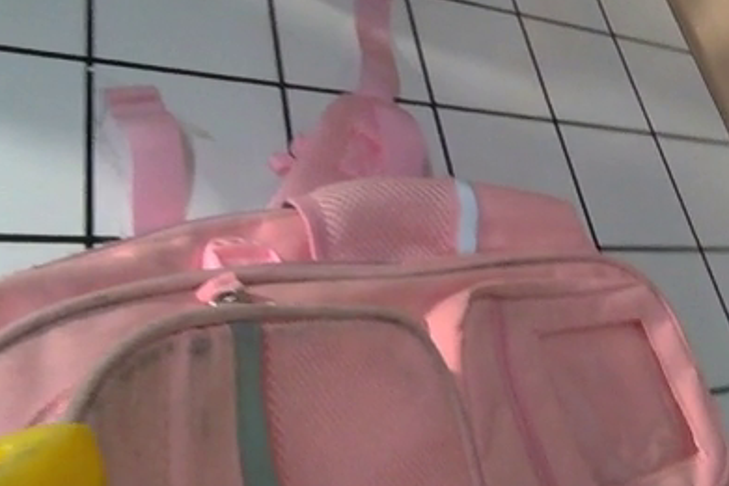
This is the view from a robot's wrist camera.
Compared with the jaws, is the pink strap at (x=161, y=164) on the left or the right? Easy: left.
Sideways move to line up with the bag at (x=381, y=397), please. (Unit: centimetres) Something like 2.3 centimeters left.
gripper pushed 50 centimeters where it points... still short of the pink strap at (x=161, y=164)? no
How far does the hand have to reach forward to get level with the bag at (x=381, y=397) in centimetres? Roughly 11.4 centimeters ahead of the tips.
